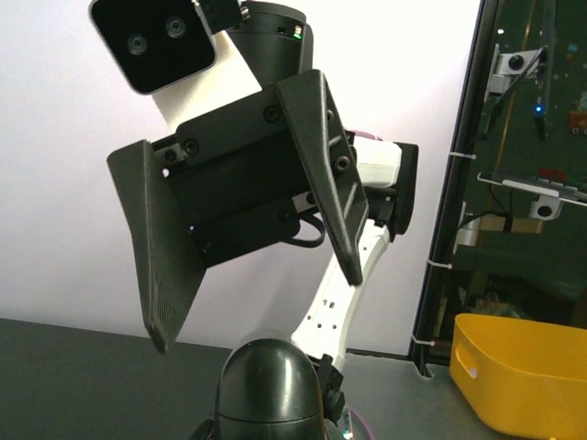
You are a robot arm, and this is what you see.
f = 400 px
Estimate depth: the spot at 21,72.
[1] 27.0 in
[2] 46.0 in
1

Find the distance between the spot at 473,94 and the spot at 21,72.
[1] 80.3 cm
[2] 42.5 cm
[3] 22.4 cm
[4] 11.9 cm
1

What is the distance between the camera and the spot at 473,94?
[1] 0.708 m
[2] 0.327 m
1

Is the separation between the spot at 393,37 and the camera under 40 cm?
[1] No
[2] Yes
1

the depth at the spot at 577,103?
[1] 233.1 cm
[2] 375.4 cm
1

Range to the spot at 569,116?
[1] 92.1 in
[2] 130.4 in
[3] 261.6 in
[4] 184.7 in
1

